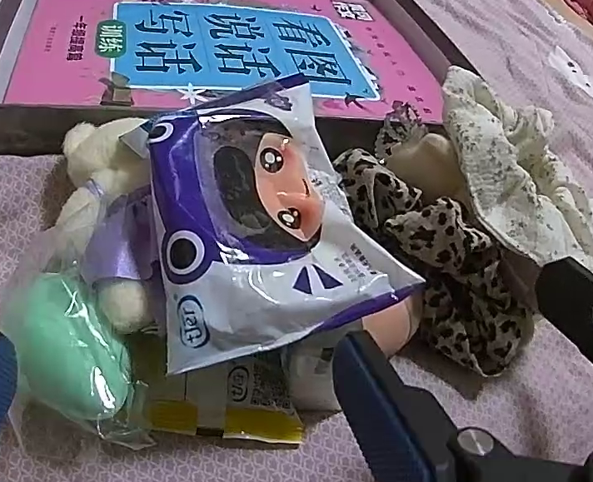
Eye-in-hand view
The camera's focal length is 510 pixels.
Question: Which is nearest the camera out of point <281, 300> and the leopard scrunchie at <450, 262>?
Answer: point <281, 300>

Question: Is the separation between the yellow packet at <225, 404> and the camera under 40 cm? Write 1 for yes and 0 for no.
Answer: 1

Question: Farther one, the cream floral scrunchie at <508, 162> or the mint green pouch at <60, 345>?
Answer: cream floral scrunchie

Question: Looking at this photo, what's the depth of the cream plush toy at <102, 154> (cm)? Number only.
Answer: 18.6

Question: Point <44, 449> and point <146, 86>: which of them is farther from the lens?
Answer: point <146, 86>

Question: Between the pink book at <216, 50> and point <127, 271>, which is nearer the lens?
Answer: point <127, 271>

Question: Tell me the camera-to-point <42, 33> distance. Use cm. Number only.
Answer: 27.8

